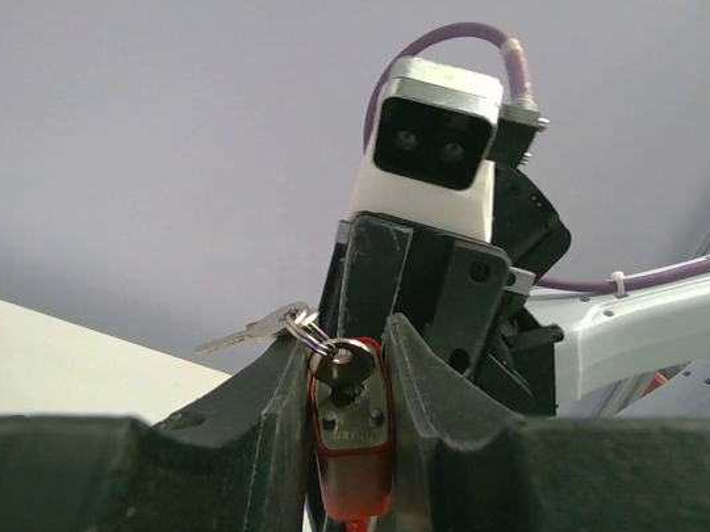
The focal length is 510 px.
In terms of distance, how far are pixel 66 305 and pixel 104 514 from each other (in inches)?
29.13

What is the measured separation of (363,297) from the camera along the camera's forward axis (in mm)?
179

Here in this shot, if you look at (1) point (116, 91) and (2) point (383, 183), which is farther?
(1) point (116, 91)

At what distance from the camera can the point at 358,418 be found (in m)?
0.111

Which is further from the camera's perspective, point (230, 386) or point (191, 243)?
point (191, 243)

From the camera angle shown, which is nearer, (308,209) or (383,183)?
(383,183)

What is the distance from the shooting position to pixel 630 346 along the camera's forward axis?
0.308m

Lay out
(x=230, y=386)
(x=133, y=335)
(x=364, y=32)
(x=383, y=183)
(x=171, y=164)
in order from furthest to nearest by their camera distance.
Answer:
(x=133, y=335) > (x=171, y=164) > (x=364, y=32) > (x=383, y=183) > (x=230, y=386)

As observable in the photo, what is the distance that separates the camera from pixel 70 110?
1.945 feet

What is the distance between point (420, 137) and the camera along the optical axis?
7.39 inches

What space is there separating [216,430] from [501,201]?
0.218 m

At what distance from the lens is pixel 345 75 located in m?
0.581

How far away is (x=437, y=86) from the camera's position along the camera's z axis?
177 mm

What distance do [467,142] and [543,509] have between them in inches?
6.47

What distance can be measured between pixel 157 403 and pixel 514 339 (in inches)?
16.34

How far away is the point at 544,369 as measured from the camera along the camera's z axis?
0.287 metres

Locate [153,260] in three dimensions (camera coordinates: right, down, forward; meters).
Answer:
(-0.259, -0.007, 0.659)

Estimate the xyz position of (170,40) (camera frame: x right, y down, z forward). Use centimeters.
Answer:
(-20.6, -25.3, 56.7)

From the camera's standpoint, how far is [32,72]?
577 mm

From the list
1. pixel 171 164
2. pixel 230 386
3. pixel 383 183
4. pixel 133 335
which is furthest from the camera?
pixel 133 335

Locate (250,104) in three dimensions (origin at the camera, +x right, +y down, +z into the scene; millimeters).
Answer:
(-121, -188, 593)

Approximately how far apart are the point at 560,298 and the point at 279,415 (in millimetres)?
285

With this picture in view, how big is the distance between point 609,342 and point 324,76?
426mm
